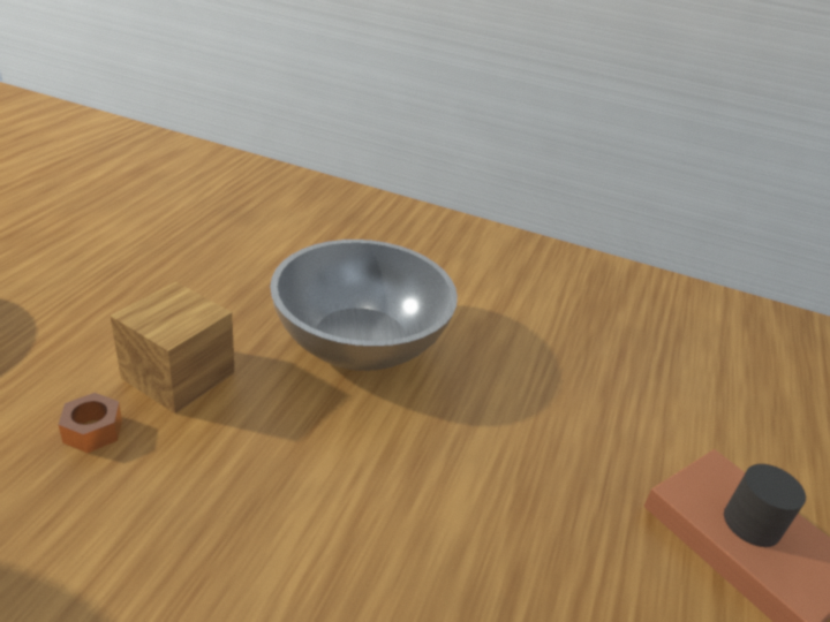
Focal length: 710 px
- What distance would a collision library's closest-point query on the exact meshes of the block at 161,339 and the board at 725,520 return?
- 17.6 cm
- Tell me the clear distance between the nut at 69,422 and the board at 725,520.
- 20.2 cm
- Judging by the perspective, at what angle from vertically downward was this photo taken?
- 54 degrees
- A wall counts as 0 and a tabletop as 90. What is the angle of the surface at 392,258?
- 14 degrees
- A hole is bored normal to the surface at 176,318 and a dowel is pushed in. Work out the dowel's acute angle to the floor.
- 90 degrees
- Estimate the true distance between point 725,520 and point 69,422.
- 24.2 cm
